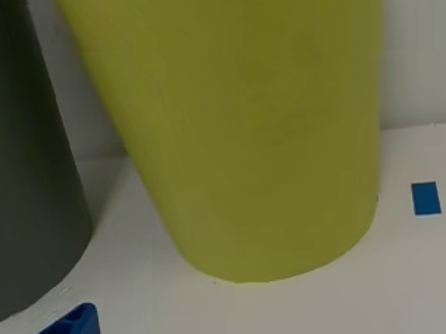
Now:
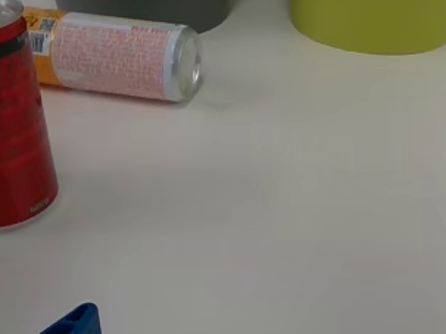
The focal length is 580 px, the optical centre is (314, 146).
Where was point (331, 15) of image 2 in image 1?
[204, 246]
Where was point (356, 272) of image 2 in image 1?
out of view
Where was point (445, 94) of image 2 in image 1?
out of view
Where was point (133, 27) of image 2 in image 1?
out of view
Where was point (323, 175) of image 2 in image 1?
out of view
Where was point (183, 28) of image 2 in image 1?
out of view
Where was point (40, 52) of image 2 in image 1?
out of view
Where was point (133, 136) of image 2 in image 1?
out of view
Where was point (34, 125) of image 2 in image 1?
out of view
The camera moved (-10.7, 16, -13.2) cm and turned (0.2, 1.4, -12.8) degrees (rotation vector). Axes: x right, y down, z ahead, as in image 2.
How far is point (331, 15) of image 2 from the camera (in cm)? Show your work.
Match in image 1: (204, 246)
Lens distortion: small
Without the rotation = (204, 246) rotated by (-0.2, -1.4, 12.8) degrees = (169, 220)
Disparity in y = 220 - 15 = 205 px
Pixels from centre = 220 - 146 = 74 px
Depth = (focal length * move down - pixels from centre * move ahead) / disparity = (580 * 16 - 74 * (-13.2)) / 205 = (9280 - (-976.8)) / 205 = 10256.8 / 205 = 50.0 cm
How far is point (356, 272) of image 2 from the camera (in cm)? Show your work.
Match in image 1: out of view, so can't triangulate
Estimated depth: about 27.7 cm
